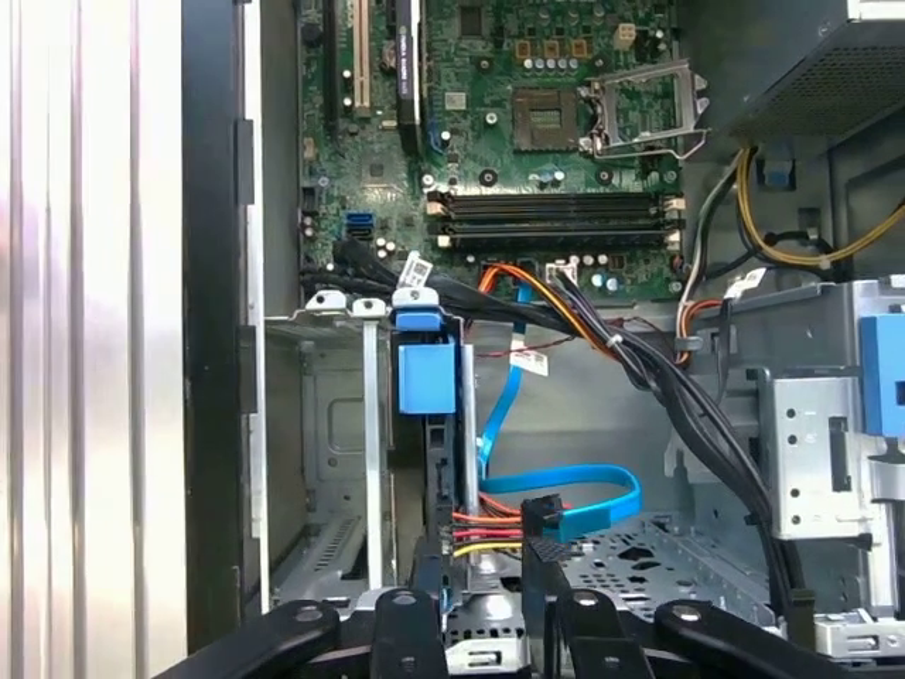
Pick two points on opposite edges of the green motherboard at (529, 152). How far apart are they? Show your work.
True size ≈ 23.0 cm
Opposite edges: (300, 152), (668, 152)
Apparent size = 668 - 300 = 368 px
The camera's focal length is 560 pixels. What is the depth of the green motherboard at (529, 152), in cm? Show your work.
Distance from the camera = focal length × true size / apparent size = 560 × 23.0 / 368 = 35.0 cm
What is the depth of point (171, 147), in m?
0.375
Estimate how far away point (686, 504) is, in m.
0.370
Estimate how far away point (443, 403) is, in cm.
21.3
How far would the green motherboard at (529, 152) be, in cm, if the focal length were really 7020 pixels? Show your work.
Distance from the camera = focal length × true size / apparent size = 7020 × 23.0 / 368 = 438.8 cm
